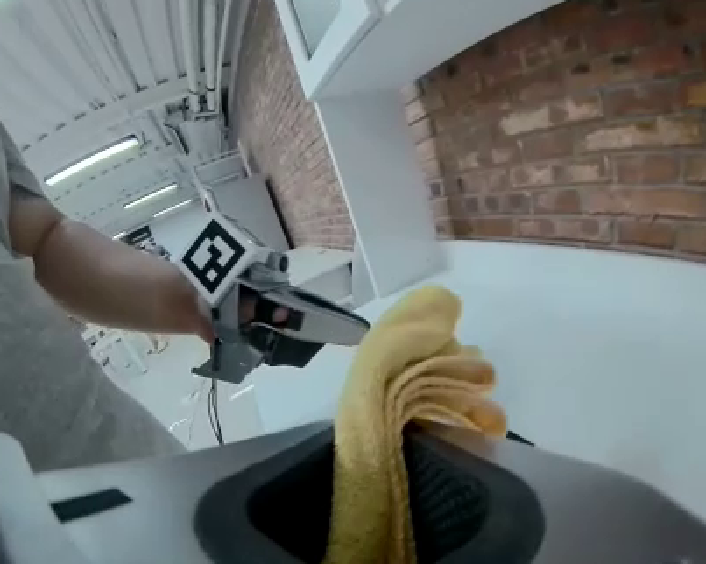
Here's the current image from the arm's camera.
Looking through the camera, the folded cloth @ (389, 456) is about 0.084 meters away.
A string stretched from the folded cloth @ (389, 456) to the point at (598, 319) would measure 0.441 meters.
In this image, the depth of the point at (598, 319) is roughly 0.318 meters.
The point at (550, 65) is at a depth of 0.328 meters.
From the camera's viewpoint, the closer of the point at (444, 226) and the point at (528, 156) is the point at (528, 156).
In camera coordinates, the point at (337, 155) has a depth of 0.570 meters.
Of the two, the point at (377, 500) and the point at (319, 270), the one nearest the camera is the point at (377, 500).
From the point at (528, 156) to the point at (444, 226) it is 0.347 meters.
